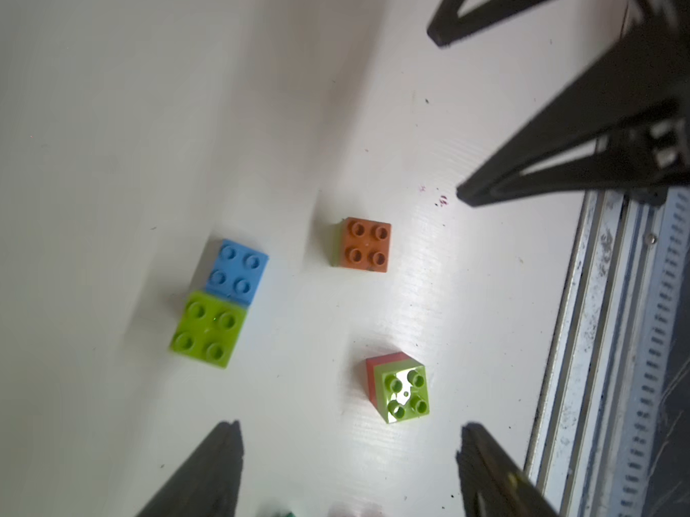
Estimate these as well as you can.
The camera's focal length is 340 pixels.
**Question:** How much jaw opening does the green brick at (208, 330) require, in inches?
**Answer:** 1.2 in.

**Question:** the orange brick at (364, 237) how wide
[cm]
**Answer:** 3.7 cm.

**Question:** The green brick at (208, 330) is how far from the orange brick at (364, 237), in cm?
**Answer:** 11.6 cm.

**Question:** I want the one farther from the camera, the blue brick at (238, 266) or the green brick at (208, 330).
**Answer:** The blue brick.

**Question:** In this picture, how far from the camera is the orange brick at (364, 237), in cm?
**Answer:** 24.3 cm.

